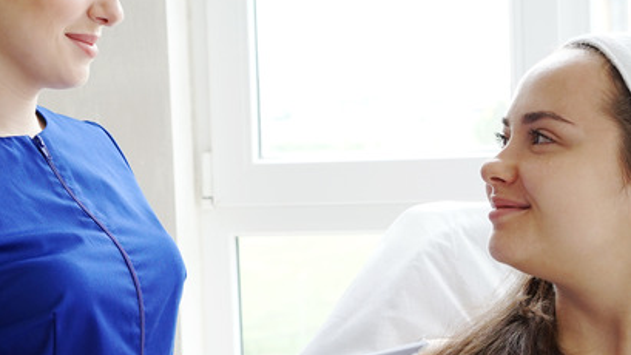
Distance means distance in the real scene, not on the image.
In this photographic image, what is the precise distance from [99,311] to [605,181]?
68 cm

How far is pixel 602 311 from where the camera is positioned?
1.53 m

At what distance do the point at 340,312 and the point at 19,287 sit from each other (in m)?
0.69

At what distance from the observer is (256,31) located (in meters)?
2.53

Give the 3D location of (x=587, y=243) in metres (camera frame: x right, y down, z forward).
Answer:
(0.36, 0.09, 1.46)

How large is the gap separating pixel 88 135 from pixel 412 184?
100cm

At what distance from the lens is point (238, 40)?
2470 mm

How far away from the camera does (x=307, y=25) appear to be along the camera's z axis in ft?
8.25

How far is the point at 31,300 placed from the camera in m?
1.25

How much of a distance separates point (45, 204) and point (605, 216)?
28.9 inches

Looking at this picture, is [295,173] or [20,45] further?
[295,173]

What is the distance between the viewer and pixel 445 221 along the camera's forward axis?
6.19 ft

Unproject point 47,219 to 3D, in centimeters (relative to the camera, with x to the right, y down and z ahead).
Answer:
(-33, 5, 134)

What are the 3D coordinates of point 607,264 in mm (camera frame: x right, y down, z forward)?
(392, 117, 1491)

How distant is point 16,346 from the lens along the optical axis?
4.09 ft

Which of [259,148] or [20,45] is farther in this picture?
[259,148]

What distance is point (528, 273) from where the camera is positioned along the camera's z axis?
1.51 m

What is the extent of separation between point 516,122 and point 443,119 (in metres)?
0.99

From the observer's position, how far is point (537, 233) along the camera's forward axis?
146 cm

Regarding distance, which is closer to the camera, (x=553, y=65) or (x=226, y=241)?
(x=553, y=65)

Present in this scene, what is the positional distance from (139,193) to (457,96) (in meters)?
1.07
